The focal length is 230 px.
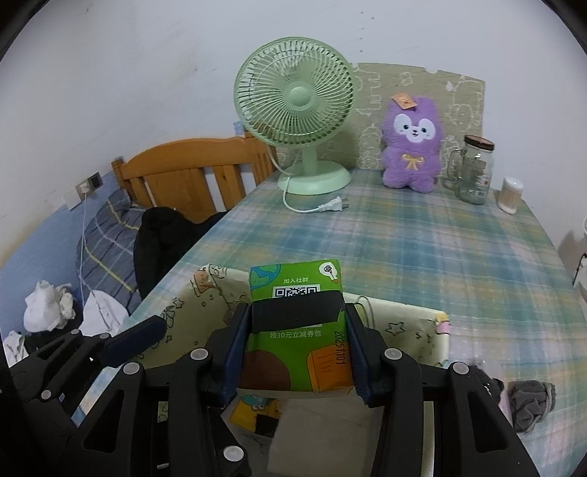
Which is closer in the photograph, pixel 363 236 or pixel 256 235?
pixel 363 236

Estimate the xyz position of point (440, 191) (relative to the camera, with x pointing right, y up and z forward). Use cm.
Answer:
(33.3, 11.1, 45.1)

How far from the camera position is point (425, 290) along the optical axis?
0.838 feet

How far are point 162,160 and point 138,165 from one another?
21.3 centimetres

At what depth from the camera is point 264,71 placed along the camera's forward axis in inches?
12.75

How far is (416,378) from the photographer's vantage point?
2.33 inches

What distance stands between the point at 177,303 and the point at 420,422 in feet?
0.58

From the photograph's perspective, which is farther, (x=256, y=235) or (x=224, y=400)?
(x=256, y=235)

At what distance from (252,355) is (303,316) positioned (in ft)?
0.10

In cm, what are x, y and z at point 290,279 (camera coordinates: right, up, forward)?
(-0.1, -2.2, 12.1)

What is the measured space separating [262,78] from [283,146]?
0.460 ft

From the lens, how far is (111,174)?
0.98 metres

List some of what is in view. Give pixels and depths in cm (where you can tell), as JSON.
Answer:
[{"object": "grey sock", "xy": [533, 403]}, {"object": "green tissue pack", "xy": [297, 312], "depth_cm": 10.6}]

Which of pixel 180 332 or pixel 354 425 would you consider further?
pixel 180 332

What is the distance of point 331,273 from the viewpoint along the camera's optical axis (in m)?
0.12

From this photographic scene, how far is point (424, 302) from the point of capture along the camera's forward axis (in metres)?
0.24

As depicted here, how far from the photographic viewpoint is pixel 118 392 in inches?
1.90

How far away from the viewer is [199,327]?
0.18m
